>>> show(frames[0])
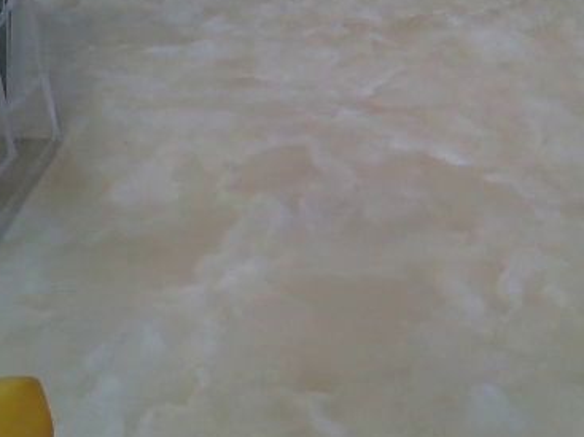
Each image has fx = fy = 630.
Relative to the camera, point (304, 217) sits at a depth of 24 cm.
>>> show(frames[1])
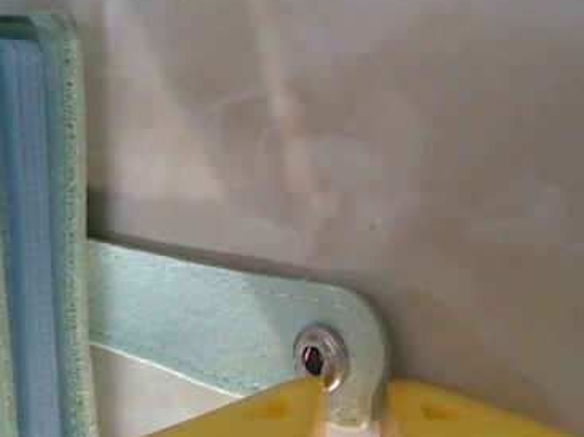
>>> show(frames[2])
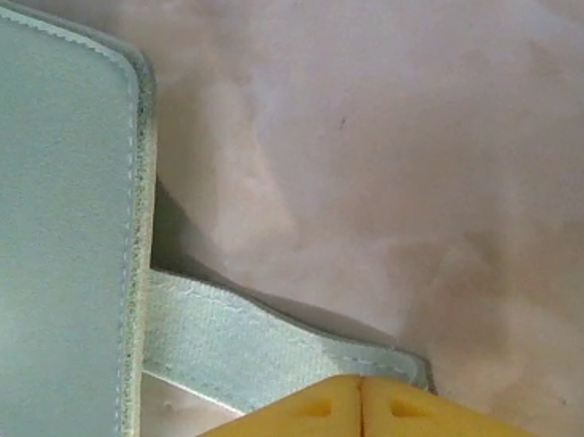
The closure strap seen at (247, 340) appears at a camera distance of 11 cm.
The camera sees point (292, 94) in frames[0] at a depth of 29 cm.
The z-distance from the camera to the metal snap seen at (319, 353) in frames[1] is 10 cm.
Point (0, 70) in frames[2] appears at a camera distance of 12 cm.
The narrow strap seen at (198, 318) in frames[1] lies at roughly 11 cm from the camera.
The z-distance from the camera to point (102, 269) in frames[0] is 23 cm.
